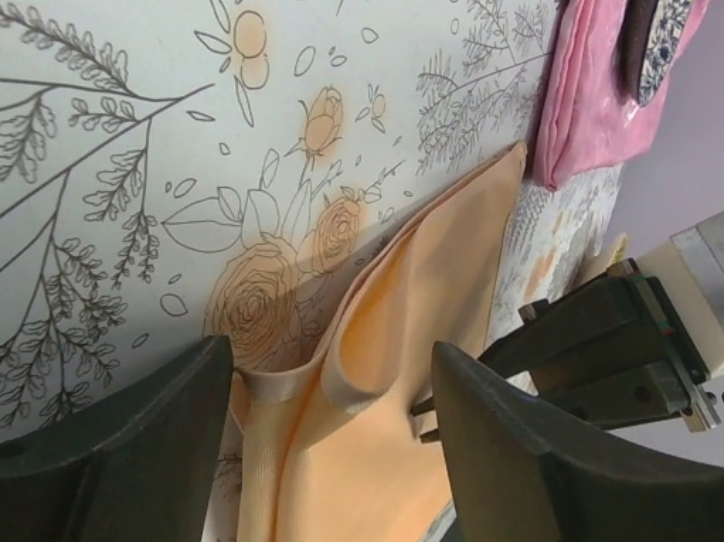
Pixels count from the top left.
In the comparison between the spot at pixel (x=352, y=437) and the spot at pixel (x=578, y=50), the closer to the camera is the spot at pixel (x=352, y=437).
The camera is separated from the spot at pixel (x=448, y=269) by 27.3 centimeters.
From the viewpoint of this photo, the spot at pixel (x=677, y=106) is 73.2 centimeters away.
